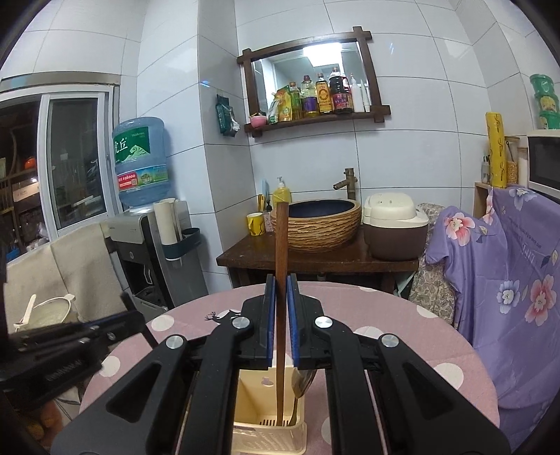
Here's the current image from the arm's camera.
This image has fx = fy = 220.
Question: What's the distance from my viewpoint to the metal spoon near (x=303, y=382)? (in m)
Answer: Somewhere near 0.15 metres.

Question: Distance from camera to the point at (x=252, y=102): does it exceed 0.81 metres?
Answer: Yes.

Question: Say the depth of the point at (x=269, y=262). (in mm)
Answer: Close to 800 millimetres.

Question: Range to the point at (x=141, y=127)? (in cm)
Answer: It's 68 centimetres away.

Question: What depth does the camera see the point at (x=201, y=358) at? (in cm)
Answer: 6 centimetres, roughly.

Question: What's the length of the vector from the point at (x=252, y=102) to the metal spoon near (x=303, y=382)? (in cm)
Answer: My estimate is 126 centimetres.

